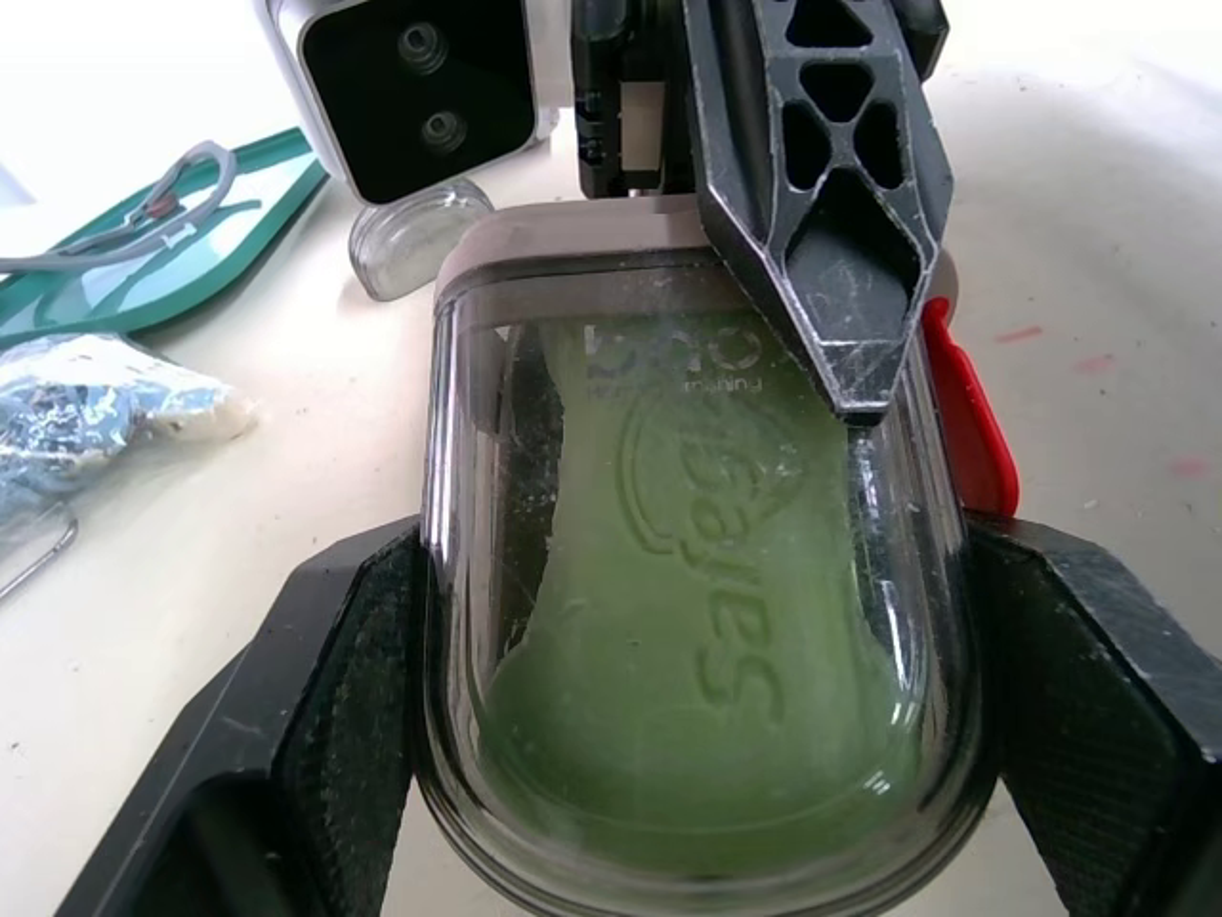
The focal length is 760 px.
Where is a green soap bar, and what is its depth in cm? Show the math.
Pixel: (690, 717)
Edge pixels: (679, 317), (707, 874)
Apparent size = √((707 − 679)² + (874 − 317)²) = 558 px
Real size ≈ 5.9 cm
Distance = focal length × real size / apparent size = 760 × 5.9 / 558 = 8.0 cm
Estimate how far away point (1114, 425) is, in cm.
16.3
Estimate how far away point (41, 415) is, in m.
0.288
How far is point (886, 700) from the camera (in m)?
0.075
